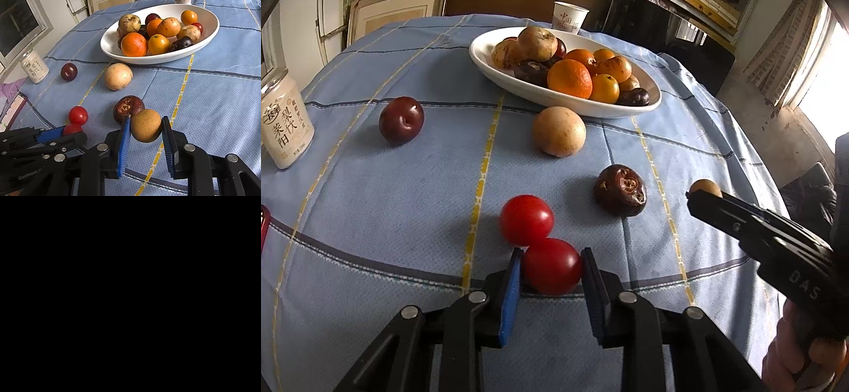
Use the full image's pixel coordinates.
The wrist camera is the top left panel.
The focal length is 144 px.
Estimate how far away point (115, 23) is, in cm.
35.0
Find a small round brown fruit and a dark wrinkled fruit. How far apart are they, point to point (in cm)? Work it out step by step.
Small round brown fruit: at (146, 125), depth: about 10.9 cm
Dark wrinkled fruit: at (128, 108), depth: about 17.3 cm
Gap in the image plane: about 2.2 cm
Depth gap = 17.3 - 10.9 = 6.4 cm
Total distance = sqrt(gap in the image plane^2 + depth gap^2) = sqrt(2.2^2 + 6.4^2) = 6.8 cm
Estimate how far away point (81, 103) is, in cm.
23.1
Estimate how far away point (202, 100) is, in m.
0.18
